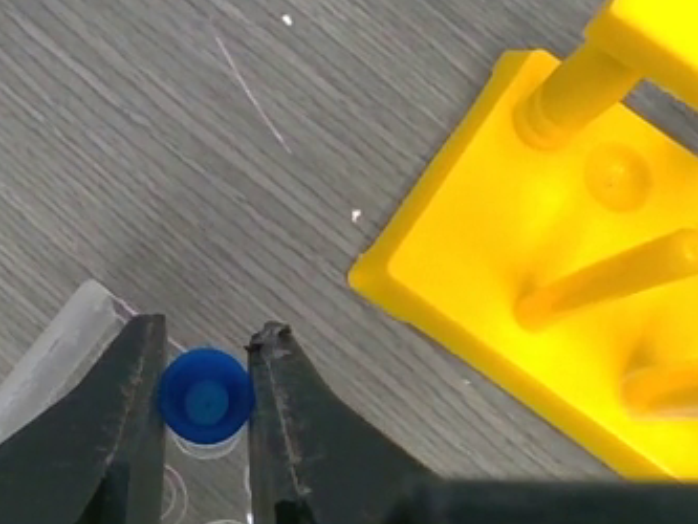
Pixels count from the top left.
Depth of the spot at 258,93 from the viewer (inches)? 9
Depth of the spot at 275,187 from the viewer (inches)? 9
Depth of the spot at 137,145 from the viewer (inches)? 9
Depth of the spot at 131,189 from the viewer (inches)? 9
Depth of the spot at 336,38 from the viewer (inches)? 10
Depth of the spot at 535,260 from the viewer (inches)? 9
